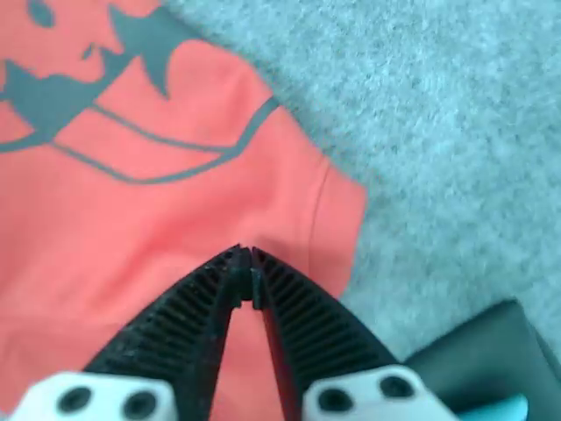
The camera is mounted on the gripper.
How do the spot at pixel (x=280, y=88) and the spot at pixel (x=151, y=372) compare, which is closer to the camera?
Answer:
spot at pixel (x=151, y=372)
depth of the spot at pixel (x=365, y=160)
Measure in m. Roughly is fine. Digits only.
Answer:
0.16
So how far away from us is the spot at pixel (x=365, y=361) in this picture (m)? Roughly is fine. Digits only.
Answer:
0.09
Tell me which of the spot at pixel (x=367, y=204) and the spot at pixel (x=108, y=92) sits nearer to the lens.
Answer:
spot at pixel (x=108, y=92)
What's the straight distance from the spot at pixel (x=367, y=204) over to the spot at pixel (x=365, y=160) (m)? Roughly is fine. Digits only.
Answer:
0.02
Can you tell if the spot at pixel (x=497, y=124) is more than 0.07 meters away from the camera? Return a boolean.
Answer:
true
